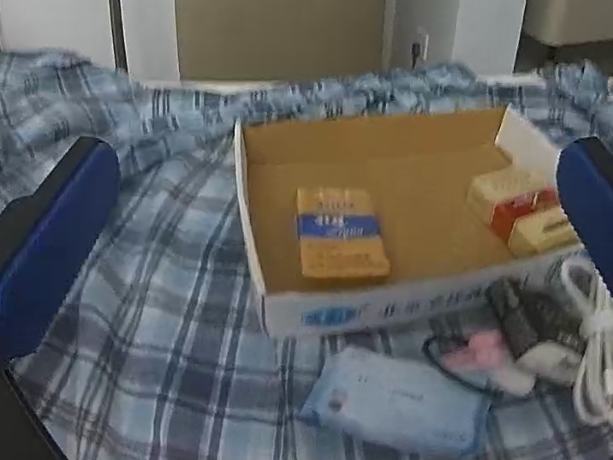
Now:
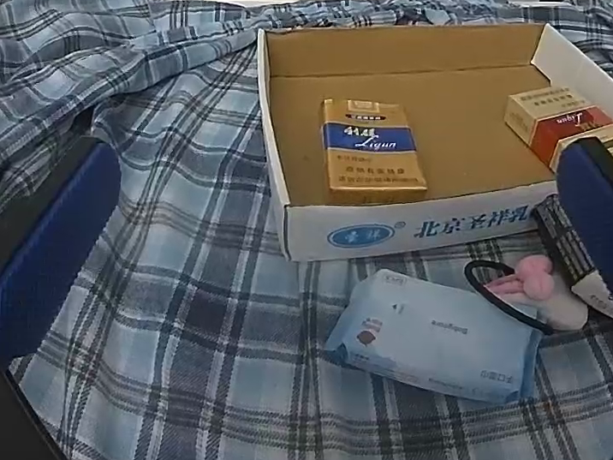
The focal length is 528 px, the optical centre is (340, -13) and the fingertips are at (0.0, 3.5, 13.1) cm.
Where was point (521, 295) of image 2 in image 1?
[473, 366]
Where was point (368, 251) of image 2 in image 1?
[338, 329]
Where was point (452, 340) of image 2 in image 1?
[410, 406]
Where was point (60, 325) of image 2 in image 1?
[68, 393]
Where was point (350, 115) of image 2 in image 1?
[321, 203]
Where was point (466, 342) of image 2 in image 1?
[422, 407]
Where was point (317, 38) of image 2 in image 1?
[290, 128]
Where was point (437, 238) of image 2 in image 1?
[399, 317]
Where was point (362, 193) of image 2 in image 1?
[331, 278]
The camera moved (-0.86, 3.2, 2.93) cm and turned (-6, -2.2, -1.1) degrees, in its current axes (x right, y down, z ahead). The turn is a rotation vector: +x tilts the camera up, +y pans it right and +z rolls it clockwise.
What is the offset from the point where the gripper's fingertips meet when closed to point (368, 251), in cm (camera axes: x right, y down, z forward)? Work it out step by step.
Match in image 1: (338, 329)
Lens distortion: too large to triangulate
Depth by eye ≈ 23.5 cm
Right of the camera ≈ 1.4 cm
Down from the camera ≈ 12.9 cm
From the fingertips = (right, down, depth) - fingertips = (1.4, 12.9, 23.5) - (0.0, 3.5, 13.1) = (1.4, 9.4, 10.4) cm
Would closing now pinch that exact spot? no
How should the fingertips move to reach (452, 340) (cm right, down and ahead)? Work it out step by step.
Match in image 1: (410, 406)
Lens distortion: too large to triangulate
Depth by eye ≈ 17.1 cm
Right of the camera ≈ 4.4 cm
Down from the camera ≈ 13.9 cm
From the fingertips = (right, down, depth) - fingertips = (4.4, 13.9, 17.1) - (0.0, 3.5, 13.1) = (4.4, 10.4, 4.0) cm
Would closing now pinch that exact spot? no
